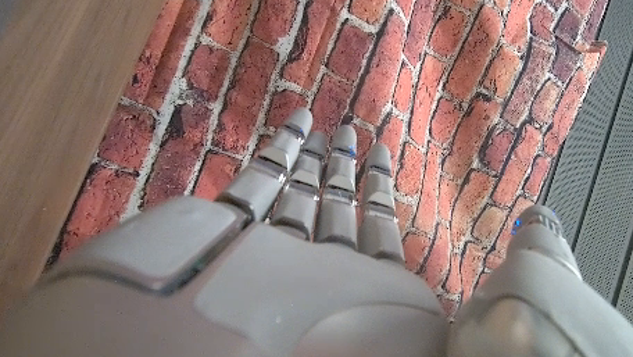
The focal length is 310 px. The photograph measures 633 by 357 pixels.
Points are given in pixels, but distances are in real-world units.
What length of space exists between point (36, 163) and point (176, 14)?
0.934ft

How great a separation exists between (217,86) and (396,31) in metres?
0.33

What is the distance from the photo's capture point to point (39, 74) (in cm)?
32.5

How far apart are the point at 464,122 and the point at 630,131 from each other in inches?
40.80

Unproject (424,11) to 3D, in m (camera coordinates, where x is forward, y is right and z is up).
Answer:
(0.596, 0.222, 0.315)

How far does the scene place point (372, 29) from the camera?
1.752ft

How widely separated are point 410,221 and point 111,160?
520 millimetres

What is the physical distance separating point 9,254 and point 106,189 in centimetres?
14.0

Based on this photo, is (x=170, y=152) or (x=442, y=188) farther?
(x=442, y=188)

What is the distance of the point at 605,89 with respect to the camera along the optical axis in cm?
117.7

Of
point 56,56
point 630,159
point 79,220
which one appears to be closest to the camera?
point 56,56

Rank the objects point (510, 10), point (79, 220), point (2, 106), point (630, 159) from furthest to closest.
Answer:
point (630, 159) → point (510, 10) → point (79, 220) → point (2, 106)

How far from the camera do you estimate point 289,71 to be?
1.794ft

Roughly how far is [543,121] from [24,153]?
0.85 m

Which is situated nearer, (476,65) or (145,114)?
(145,114)

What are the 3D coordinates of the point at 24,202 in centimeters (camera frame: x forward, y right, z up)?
(39.3, -31.0, -2.3)

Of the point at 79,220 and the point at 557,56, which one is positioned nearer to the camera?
the point at 79,220

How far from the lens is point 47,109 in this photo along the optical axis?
14.17 inches

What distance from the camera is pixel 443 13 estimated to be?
59.9cm

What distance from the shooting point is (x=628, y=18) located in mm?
1182

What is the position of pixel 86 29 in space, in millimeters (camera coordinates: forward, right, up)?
(361, -233, 143)

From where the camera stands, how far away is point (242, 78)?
1.831 feet

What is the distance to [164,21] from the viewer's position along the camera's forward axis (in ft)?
1.75
